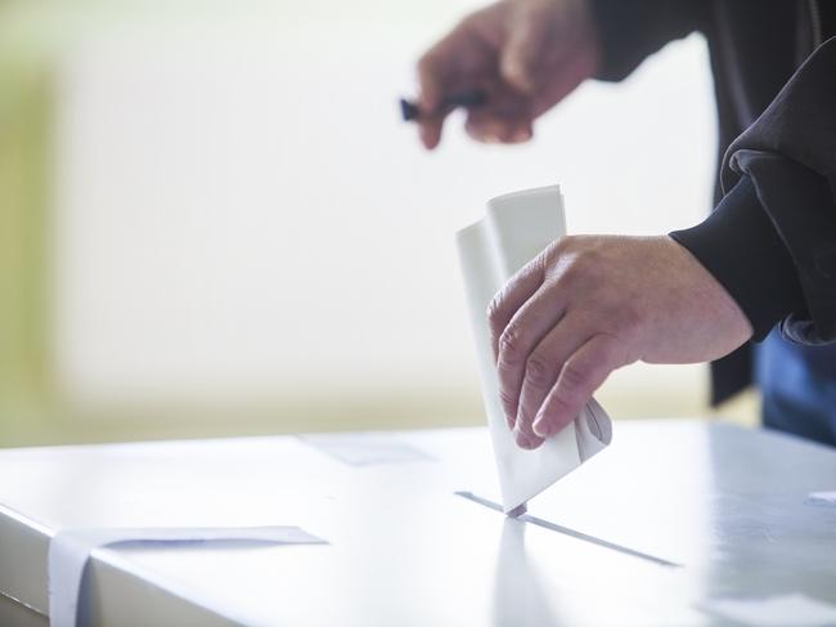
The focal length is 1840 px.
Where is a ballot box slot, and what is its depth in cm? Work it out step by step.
Location: (570, 532)
Endpoints: (454, 493), (683, 565)
Size in pixels = sqrt((683 - 454)^2 + (565 - 493)^2) = 240 px
Real size: about 12.7 cm
Distance = focal length * real size / size in pixels = 1840 * 12.7 / 240 = 97.4 cm
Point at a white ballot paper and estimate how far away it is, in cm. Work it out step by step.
Location: (482, 281)
Endpoints: (500, 196), (539, 492)
Size in pixels = sqrt((539 - 500)^2 + (492 - 196)^2) = 299 px
Real size: about 16.3 cm
Distance = focal length * real size / size in pixels = 1840 * 16.3 / 299 = 100.3 cm
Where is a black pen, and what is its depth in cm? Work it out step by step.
Location: (444, 106)
Endpoints: (400, 112), (486, 95)
Size in pixels = sqrt((486 - 400)^2 + (112 - 95)^2) = 88 px
Real size: about 6.4 cm
Distance = focal length * real size / size in pixels = 1840 * 6.4 / 88 = 133.8 cm
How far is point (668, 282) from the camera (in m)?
0.965
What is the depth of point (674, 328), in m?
0.966
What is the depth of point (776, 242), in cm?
98.8
